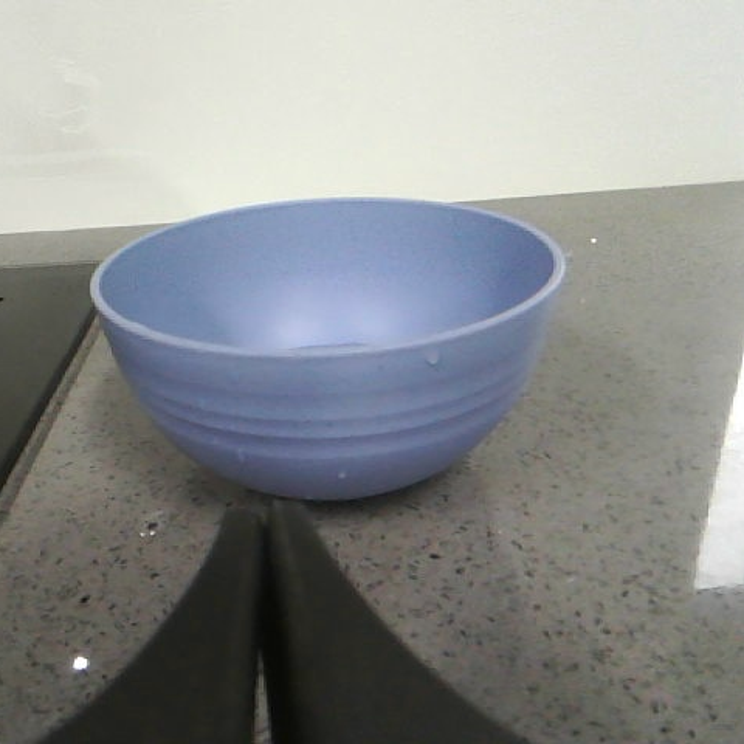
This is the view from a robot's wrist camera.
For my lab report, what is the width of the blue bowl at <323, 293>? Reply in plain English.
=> The blue bowl at <323, 293> is roughly 12.3 centimeters across.
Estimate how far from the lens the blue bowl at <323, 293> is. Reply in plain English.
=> Seen from the camera, the blue bowl at <323, 293> lies at a depth of 33.2 centimeters.
